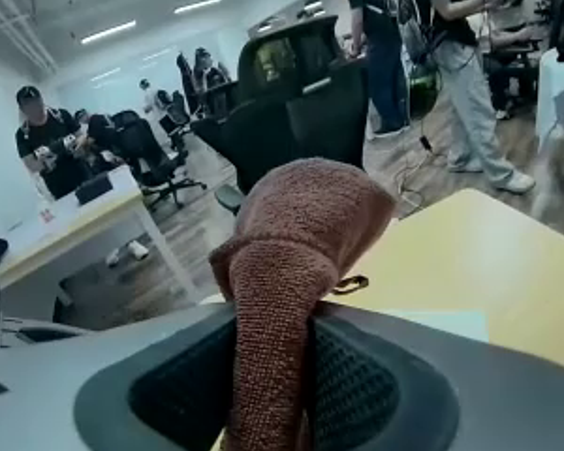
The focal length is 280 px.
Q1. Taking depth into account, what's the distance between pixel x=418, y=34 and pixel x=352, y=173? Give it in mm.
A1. roughly 1788 millimeters

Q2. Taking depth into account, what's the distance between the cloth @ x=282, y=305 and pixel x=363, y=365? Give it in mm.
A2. roughly 31 millimeters

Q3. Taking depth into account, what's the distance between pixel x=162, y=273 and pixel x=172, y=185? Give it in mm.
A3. roughly 1359 millimeters

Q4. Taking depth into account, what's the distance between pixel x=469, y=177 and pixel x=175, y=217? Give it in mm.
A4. roughly 2583 millimeters

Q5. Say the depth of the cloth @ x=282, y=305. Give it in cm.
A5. roughly 9 centimeters

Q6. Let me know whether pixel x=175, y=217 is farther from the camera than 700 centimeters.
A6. nope

